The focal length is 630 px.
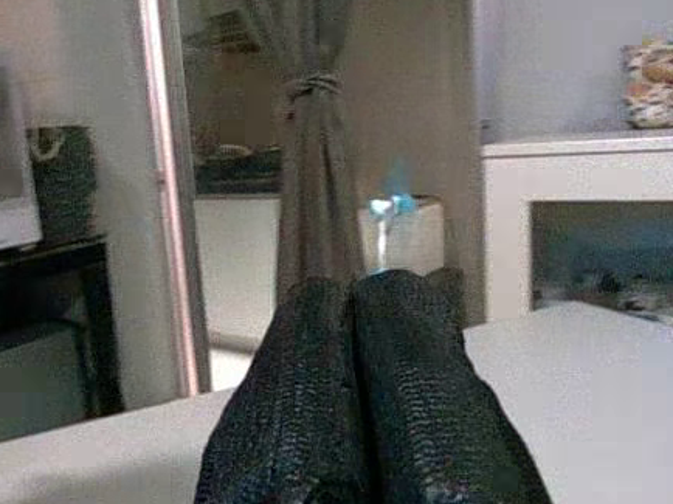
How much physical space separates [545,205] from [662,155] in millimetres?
158

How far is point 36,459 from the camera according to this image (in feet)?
1.47

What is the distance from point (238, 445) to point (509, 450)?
2.7 centimetres

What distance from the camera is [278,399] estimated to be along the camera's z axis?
0.215 feet

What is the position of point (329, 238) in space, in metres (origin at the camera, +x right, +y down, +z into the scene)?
(-0.016, -0.030, 1.309)

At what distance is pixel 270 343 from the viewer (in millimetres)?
77

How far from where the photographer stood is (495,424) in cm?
6.5

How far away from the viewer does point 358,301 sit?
0.09 metres

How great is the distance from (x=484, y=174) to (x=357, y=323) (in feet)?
2.87

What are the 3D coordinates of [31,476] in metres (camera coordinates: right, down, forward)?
(-0.213, 0.158, 0.424)

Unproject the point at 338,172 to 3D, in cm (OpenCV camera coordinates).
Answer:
(0.4, -16.6, 130.7)

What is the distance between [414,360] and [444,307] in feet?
0.06

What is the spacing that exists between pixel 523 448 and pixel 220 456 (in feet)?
0.10

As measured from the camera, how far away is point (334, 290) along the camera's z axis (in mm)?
89

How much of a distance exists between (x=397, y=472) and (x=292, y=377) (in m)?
0.01

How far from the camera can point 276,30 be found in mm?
1317

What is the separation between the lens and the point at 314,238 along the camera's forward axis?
133.0 centimetres

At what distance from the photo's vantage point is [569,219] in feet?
2.97
